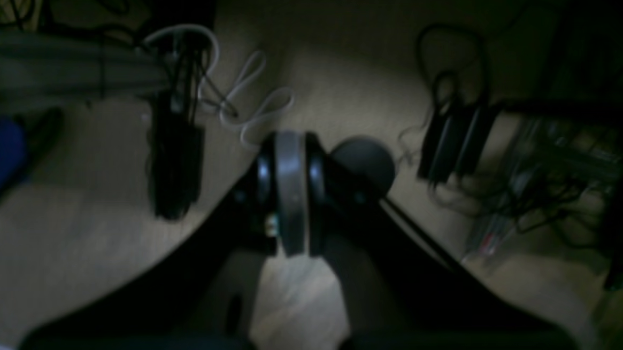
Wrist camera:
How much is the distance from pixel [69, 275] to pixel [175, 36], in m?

0.734

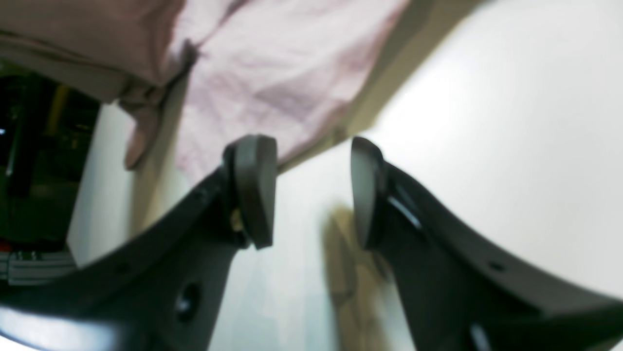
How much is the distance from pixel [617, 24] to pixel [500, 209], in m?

0.078

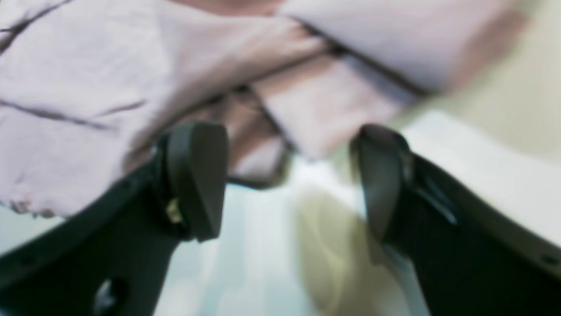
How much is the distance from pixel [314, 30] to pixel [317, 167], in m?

0.058

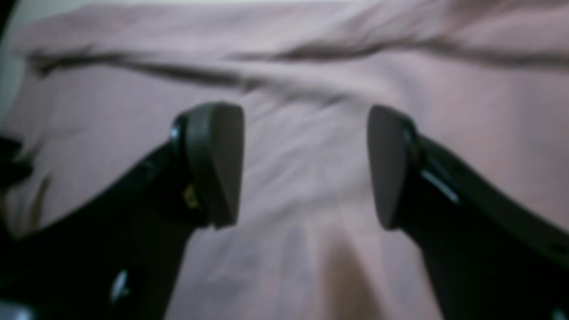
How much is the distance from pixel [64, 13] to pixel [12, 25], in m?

0.141

